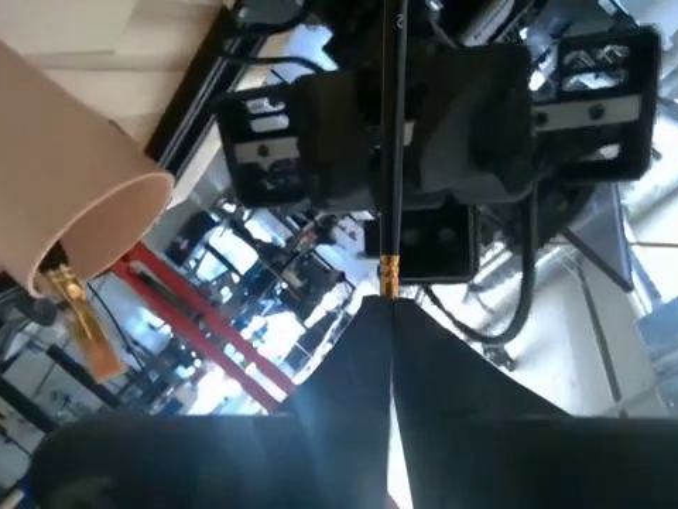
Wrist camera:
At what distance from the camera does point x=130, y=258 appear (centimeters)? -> Measured from the camera, point x=130, y=258 is 40.0 centimeters away.
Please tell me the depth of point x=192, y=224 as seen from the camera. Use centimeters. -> The depth of point x=192, y=224 is 427.5 centimeters.
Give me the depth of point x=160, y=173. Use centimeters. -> From where the picture was taken, point x=160, y=173 is about 20.3 centimeters away.
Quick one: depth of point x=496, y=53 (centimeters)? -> Measured from the camera, point x=496, y=53 is 16.0 centimeters away.
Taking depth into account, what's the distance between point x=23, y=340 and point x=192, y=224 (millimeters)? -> The distance from point x=23, y=340 to point x=192, y=224 is 1890 millimeters.
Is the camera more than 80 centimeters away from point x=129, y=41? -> nope
